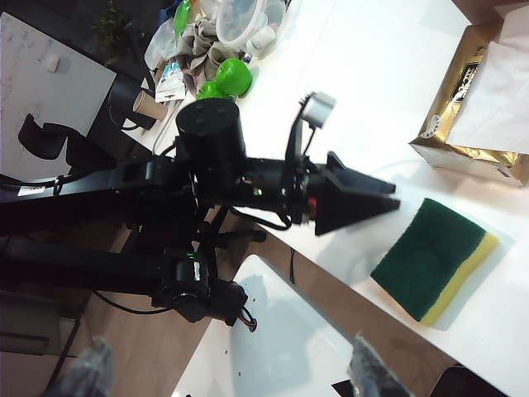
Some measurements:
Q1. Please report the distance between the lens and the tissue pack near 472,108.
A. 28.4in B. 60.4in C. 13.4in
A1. C. 13.4in

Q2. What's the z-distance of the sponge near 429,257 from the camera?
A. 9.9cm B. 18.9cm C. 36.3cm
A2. C. 36.3cm

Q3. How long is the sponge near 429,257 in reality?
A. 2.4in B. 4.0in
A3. B. 4.0in

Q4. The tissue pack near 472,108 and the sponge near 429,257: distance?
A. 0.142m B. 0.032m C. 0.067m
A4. A. 0.142m

